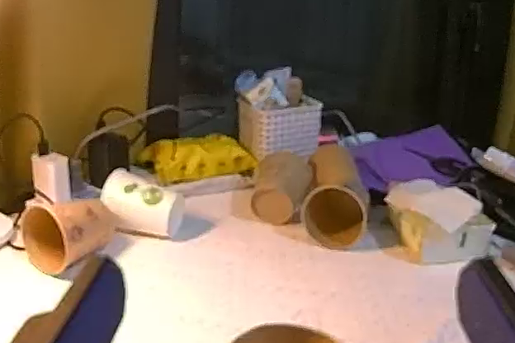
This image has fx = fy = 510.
(1) Measuring sideways from the white cup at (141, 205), which edge of the frame, right or left, could a ruler reach in the shortest distance?
Options: right | left
Solution: left
(2) If the camera pans steadily, which direction, right or left, keeps the white cup in view the longest?
Options: left | right
Solution: left
